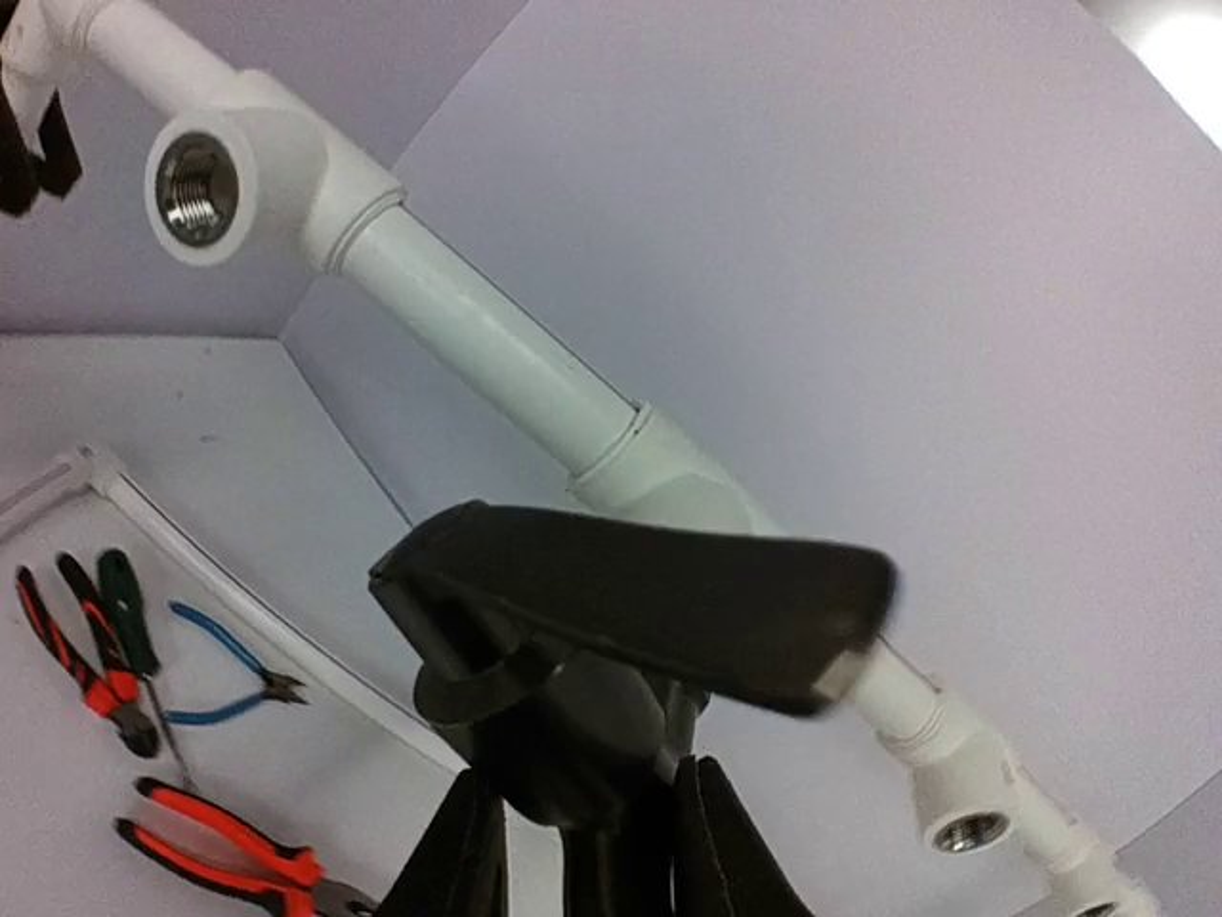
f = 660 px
the white pipe seen at <447, 304> width, estimated:
2.2 cm
camera depth of the white tee fitting seen at <249, 167>:
12.1 cm
the white pipe seen at <447, 304> end-to-end length:
8.4 cm
